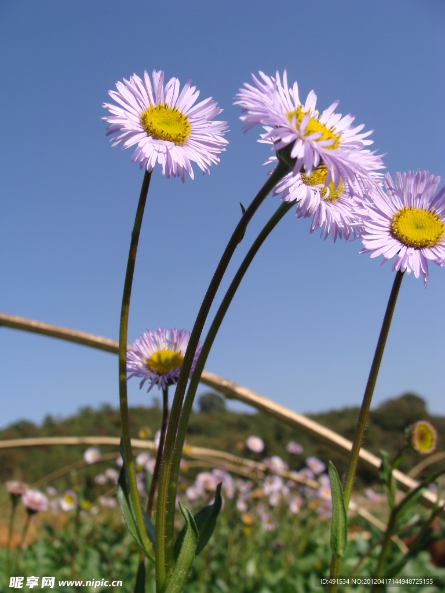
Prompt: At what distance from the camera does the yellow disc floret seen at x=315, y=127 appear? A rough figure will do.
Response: approximately 14 centimetres

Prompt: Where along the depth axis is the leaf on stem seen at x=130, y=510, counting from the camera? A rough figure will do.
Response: approximately 15 centimetres

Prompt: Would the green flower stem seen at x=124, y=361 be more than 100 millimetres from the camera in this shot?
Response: yes

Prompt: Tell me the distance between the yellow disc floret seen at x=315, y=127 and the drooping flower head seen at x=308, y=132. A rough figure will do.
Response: approximately 1 centimetre

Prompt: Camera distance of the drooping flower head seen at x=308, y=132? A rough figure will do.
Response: approximately 13 centimetres

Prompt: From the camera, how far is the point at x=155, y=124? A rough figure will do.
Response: approximately 16 centimetres

